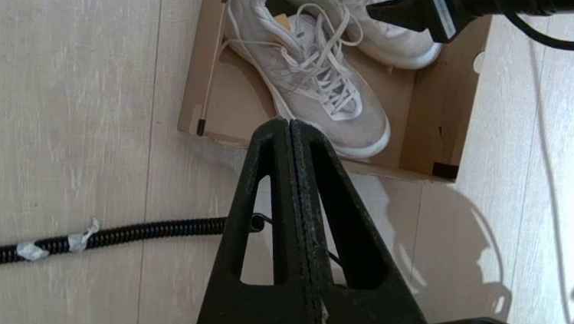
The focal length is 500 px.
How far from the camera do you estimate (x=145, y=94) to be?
0.64 meters

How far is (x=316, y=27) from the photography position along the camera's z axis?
59.3 centimetres

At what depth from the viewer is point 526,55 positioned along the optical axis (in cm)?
85.7

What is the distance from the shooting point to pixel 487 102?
83.6cm

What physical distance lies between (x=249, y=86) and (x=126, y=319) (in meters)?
0.36

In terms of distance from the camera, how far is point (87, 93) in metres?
0.61

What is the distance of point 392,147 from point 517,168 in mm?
255

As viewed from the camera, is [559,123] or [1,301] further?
[559,123]

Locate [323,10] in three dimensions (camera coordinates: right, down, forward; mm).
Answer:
(39, -173, 580)

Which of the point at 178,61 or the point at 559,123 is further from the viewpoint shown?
the point at 559,123

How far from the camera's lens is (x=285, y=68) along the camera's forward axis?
61.8 centimetres

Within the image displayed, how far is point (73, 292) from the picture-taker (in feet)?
2.07

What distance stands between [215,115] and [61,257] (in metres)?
0.27

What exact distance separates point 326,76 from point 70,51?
1.051 ft

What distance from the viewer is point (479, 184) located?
33.50 inches

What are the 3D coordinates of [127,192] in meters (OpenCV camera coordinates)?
(-0.213, 0.041, 0.643)

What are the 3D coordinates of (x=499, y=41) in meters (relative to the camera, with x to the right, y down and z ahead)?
(0.334, -0.192, 0.828)

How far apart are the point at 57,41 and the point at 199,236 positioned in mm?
312

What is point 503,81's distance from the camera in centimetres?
84.5

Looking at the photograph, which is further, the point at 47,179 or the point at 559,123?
the point at 559,123

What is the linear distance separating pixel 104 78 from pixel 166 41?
0.09 metres
